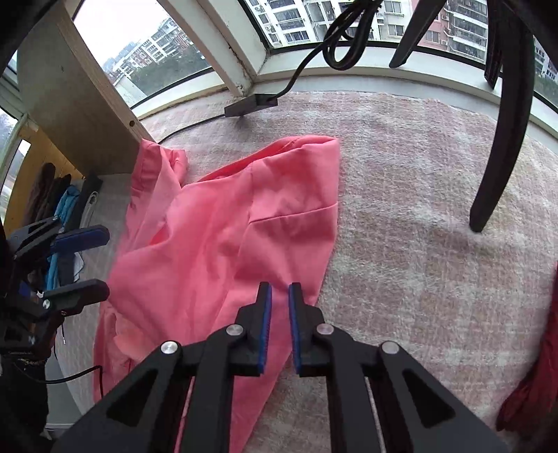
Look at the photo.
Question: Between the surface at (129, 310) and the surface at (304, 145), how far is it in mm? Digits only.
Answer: 181

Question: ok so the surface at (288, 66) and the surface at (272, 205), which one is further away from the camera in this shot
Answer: surface at (288, 66)

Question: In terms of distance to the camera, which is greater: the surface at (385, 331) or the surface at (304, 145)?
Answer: surface at (304, 145)

